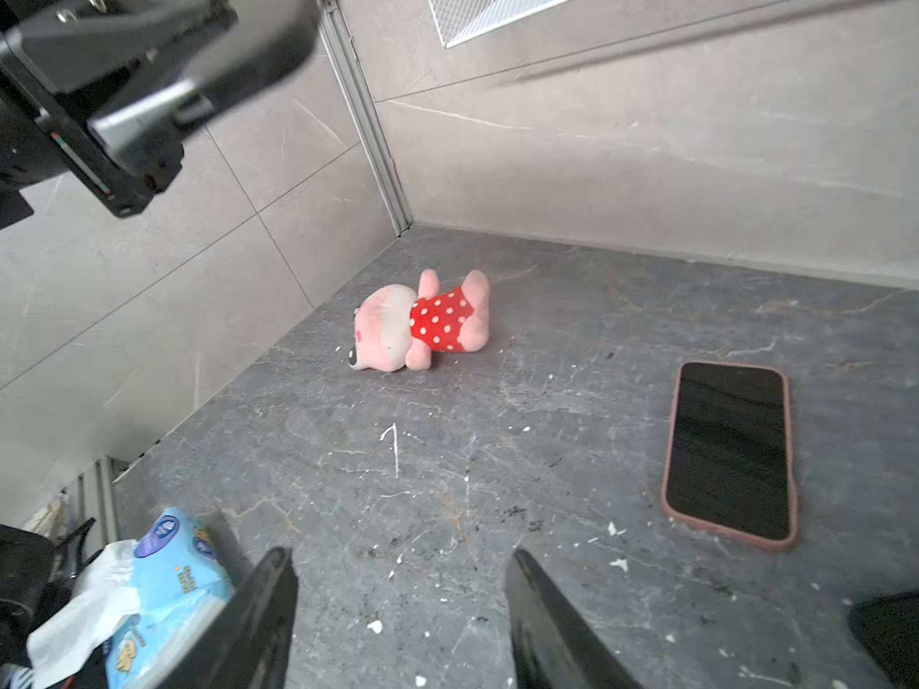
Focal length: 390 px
If the true camera distance of the pink plush toy were mistakenly recorded as the distance of the phone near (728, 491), would the recorded value for the phone be too low or too high? Format: JSON
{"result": "too high"}
Would a depth camera at this viewpoint give the phone a greater depth reading than the pink plush toy? Format: JSON
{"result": "no"}
If I put my fingers on the right side of the pink plush toy, from the camera's view, are they between the pink plush toy and the phone? Format: JSON
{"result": "yes"}
For the phone to have a larger x coordinate than the pink plush toy, which way must the x-axis increase across the image: left or right? Format: JSON
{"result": "right"}
Turn the image upside down: which of the phone or the pink plush toy would now appear lower? Format: JSON
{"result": "the pink plush toy"}
